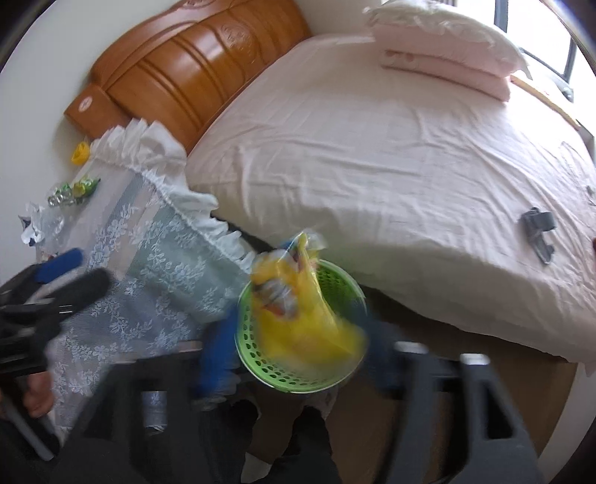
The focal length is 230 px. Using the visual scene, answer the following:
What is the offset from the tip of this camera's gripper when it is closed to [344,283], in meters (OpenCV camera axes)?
(0.092, 0.039, 0.311)

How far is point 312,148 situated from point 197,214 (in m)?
0.38

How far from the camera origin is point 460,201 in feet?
1.46

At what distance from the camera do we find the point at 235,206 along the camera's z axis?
61.3cm

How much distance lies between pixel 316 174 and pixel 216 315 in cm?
42.7

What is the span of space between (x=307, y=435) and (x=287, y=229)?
2.010ft

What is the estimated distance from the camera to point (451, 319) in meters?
0.52

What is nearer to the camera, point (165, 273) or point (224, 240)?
point (165, 273)

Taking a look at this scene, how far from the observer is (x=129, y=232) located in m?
0.28

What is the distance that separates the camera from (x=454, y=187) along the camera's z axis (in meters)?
0.47

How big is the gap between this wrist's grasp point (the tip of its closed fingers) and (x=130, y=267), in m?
0.32

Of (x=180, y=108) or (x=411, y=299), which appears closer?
(x=411, y=299)

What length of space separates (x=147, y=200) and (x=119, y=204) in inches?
1.89

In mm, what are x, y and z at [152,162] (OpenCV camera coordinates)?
(-232, -132, 297)

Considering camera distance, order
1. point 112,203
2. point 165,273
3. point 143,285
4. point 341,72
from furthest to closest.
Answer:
point 341,72 > point 165,273 > point 143,285 > point 112,203

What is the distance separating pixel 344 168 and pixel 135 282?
0.53 metres

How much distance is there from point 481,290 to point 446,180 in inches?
11.28

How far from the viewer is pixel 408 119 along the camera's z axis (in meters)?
0.59

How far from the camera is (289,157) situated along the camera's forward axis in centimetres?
61.8

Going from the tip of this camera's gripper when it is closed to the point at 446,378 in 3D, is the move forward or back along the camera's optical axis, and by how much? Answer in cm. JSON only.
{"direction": "back", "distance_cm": 6.5}

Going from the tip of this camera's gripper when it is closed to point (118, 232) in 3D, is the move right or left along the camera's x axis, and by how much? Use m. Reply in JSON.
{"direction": "left", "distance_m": 0.270}

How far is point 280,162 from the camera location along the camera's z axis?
61.7 cm

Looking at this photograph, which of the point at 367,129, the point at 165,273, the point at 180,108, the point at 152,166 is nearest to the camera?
the point at 152,166

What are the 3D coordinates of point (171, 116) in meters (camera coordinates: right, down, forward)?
(-0.454, -0.466, 0.648)

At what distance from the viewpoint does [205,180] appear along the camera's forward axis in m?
0.67

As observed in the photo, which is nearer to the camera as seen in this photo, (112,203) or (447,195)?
(112,203)

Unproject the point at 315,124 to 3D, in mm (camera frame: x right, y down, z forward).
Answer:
(59, -386, 660)
